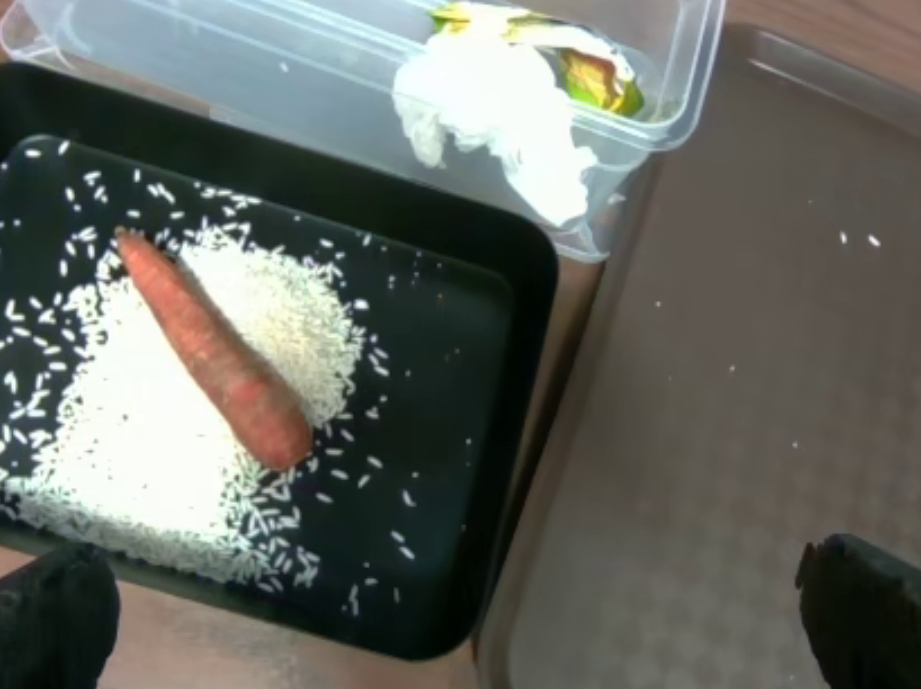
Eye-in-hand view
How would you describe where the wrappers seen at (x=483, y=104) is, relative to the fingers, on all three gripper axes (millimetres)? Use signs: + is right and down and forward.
+13, -17, +252
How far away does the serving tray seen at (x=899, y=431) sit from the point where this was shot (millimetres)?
358
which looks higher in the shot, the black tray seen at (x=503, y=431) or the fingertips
the black tray seen at (x=503, y=431)
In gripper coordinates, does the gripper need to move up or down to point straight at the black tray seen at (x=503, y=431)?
down
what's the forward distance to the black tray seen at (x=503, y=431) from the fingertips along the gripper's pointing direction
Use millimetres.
195
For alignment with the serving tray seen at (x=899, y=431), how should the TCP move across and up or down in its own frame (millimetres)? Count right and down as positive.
+220, +135
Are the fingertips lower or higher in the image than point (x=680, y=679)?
higher
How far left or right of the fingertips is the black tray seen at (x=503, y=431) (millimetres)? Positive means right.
+22
